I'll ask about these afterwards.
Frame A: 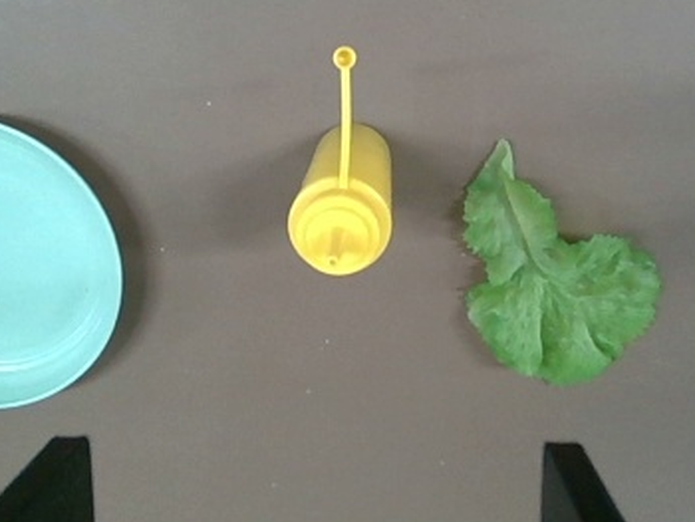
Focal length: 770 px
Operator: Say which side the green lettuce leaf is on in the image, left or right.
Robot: Right.
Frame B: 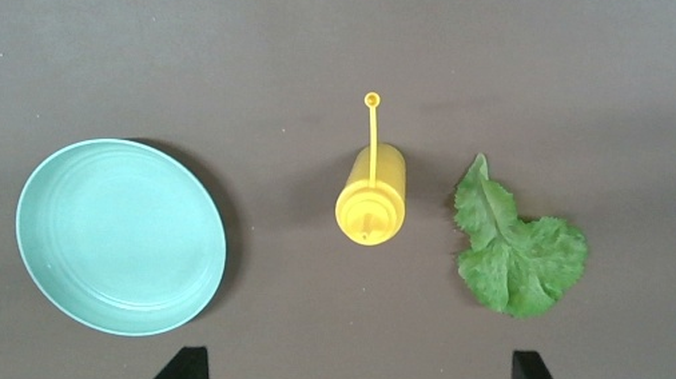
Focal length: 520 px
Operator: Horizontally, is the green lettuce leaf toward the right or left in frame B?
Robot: Right.
